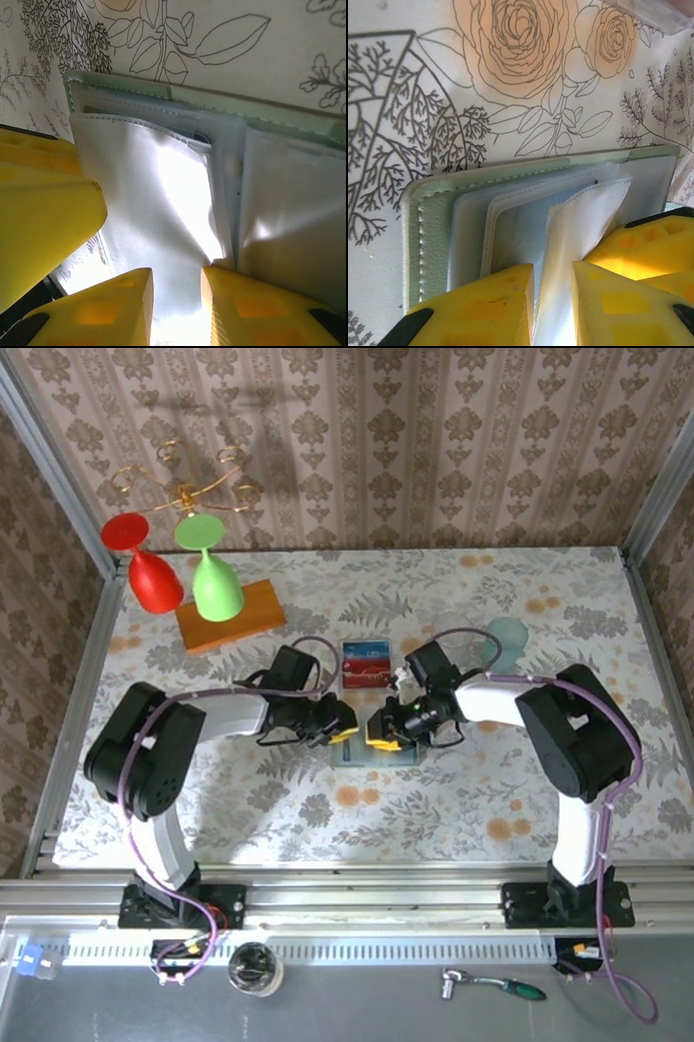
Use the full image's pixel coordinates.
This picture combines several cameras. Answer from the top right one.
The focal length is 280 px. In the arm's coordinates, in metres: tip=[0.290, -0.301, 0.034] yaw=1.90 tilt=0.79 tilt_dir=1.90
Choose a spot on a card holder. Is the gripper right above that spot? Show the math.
Card holder: at (413, 238)
Spot straight below the gripper: (533, 261)
Gap right in the image: about -0.033 m
Gap up in the image: about 0.026 m
Image right, in the arm's axes = (cos(yaw), sin(yaw)) = (cos(1.90), sin(1.90)) = (-0.323, 0.946)
Image up, in the arm's axes = (-sin(yaw), cos(yaw)) = (-0.946, -0.323)
Move = gap right * image right + gap up * image up = -0.033 * (-0.323, 0.946) + 0.026 * (-0.946, -0.323) = (-0.014, -0.040) m
Goal = tip + move = (0.290, -0.301) + (-0.014, -0.040) = (0.276, -0.341) m
Distance to move = sqrt((-0.014)^2 + (-0.040)^2) = 0.042 m
Lined up (within 0.02 m)? 0.042 >= 0.02, so no
